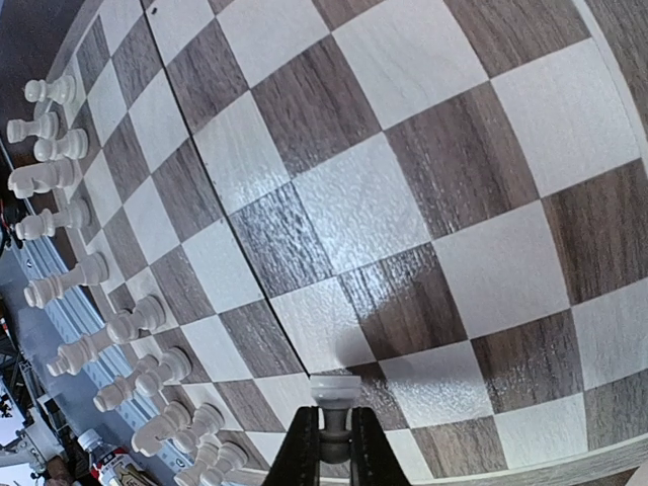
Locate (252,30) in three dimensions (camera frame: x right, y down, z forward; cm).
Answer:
(-2.3, -6.3, 8.8)

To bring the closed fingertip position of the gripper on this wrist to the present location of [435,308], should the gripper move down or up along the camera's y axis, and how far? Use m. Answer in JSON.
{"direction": "up", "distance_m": 0.036}

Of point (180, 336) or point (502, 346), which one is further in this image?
point (180, 336)

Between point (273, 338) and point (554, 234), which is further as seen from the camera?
point (273, 338)

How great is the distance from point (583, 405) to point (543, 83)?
9.3 centimetres

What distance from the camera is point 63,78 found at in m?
0.129

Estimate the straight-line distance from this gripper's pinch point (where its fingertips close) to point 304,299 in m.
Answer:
0.040

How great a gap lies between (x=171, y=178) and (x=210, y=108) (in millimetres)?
32

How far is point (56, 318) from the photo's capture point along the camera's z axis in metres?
0.295

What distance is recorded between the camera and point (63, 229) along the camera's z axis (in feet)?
0.755

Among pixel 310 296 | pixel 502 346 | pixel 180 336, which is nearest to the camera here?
pixel 502 346

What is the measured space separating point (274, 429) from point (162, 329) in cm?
7.2

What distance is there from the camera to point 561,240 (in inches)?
2.81

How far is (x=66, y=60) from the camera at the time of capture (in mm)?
135

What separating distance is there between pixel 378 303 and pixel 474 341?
0.099ft

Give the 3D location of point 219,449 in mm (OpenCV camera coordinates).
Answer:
(-64, 122, 169)

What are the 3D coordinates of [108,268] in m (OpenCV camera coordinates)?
(-0.119, 0.015, 0.160)

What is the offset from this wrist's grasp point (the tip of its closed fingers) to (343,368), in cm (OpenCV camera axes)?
(0.3, -1.2, 1.7)

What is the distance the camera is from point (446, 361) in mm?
93

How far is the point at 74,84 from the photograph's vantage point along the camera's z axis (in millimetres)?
134

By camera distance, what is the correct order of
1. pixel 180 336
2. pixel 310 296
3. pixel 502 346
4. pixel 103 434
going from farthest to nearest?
pixel 103 434
pixel 180 336
pixel 310 296
pixel 502 346

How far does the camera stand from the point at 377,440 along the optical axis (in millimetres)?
72

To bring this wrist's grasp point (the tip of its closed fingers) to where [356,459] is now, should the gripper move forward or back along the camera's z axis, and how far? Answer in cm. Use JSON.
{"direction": "back", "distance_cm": 2.2}

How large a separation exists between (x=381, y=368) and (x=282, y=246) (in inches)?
1.94

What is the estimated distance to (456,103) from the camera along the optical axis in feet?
0.241

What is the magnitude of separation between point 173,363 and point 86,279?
0.223 feet

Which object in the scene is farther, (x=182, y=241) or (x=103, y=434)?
(x=103, y=434)
